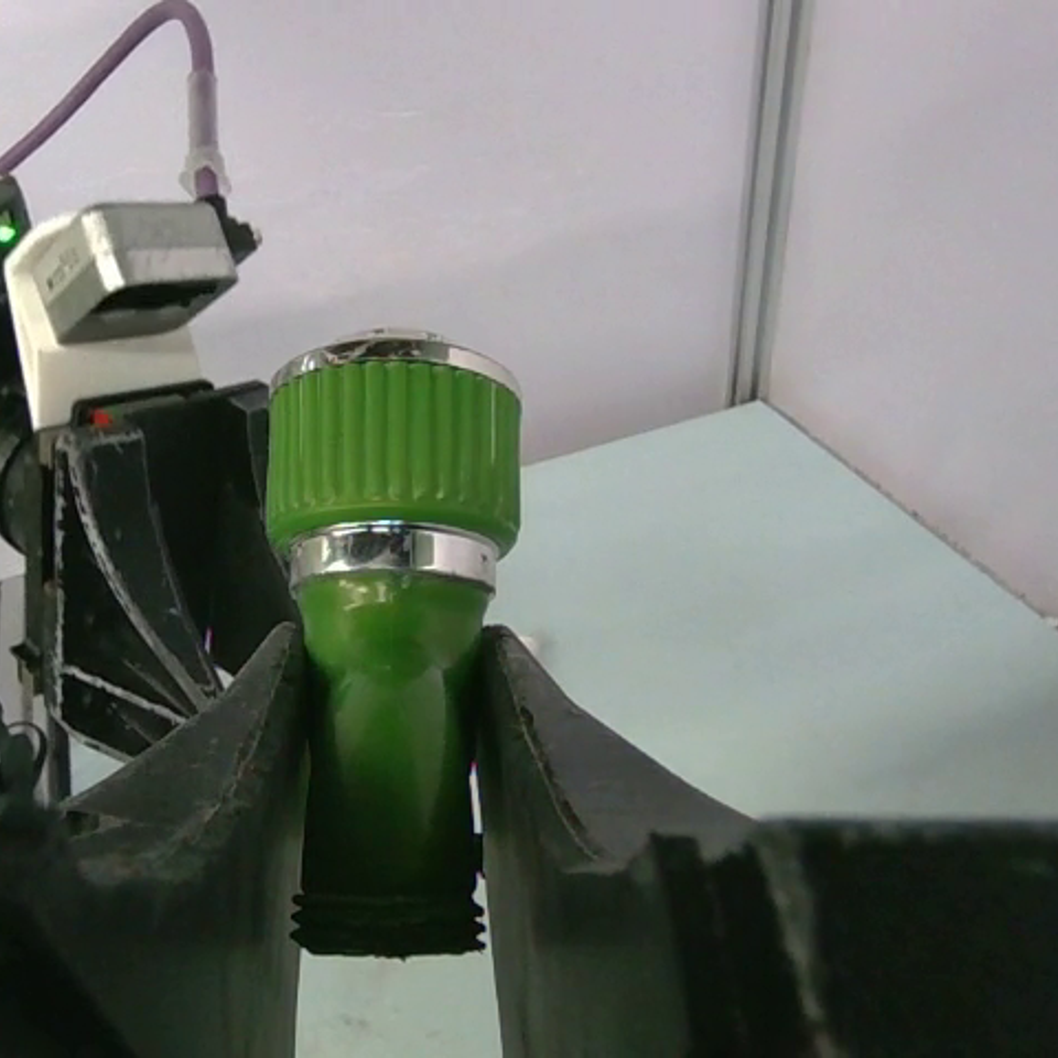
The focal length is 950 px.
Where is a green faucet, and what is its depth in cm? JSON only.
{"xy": [393, 461], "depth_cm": 12.3}
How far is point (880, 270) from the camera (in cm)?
77.0
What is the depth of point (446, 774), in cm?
11.9
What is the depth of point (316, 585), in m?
0.126
